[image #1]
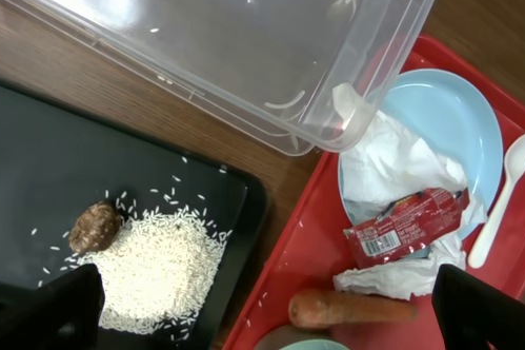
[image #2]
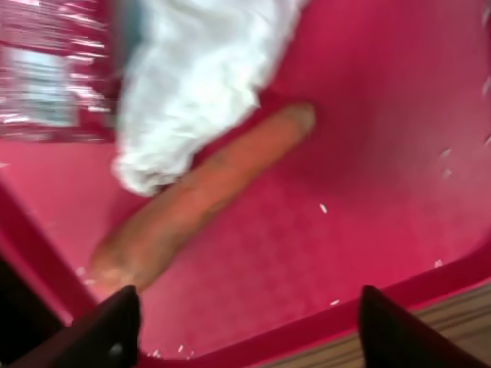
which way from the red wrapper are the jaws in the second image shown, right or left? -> right
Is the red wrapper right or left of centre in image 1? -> right
